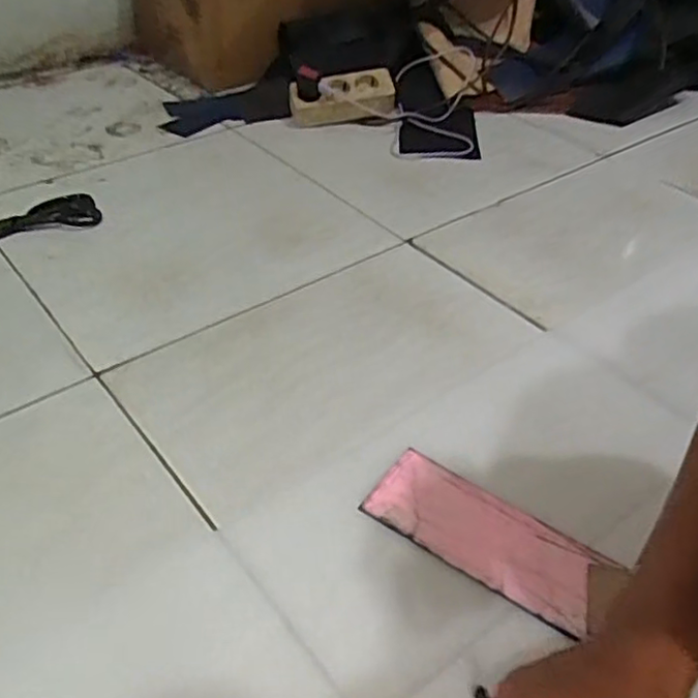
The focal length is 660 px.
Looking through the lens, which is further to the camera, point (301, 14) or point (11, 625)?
point (301, 14)

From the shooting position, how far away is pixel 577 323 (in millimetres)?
694

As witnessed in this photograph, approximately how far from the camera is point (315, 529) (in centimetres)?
48.8

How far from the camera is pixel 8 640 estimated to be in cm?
41.0

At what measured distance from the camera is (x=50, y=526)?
0.480 meters

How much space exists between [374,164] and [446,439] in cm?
53.5

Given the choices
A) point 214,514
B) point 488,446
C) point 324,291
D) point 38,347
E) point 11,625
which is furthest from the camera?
point 324,291

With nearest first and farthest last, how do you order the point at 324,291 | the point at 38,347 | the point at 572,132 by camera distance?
the point at 38,347 < the point at 324,291 < the point at 572,132

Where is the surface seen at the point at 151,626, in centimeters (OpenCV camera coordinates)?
(-13.3, 18.7, 42.4)

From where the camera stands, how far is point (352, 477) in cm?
52.8

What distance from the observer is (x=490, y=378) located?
24.72 inches

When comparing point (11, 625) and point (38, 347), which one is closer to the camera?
point (11, 625)

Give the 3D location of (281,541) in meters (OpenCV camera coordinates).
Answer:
(-0.050, 0.143, 0.479)

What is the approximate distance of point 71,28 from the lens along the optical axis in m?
1.159

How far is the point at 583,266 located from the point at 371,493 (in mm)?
418

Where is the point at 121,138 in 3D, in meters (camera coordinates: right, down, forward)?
(-0.332, -0.304, 0.976)

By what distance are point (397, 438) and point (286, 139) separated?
0.599 meters

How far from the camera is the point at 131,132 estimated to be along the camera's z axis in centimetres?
98.7

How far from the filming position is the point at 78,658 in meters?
0.403

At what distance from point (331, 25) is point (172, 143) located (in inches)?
16.74

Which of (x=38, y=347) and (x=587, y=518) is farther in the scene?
(x=38, y=347)

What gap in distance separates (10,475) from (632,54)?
114.6cm

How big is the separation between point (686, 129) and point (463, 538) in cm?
90.2
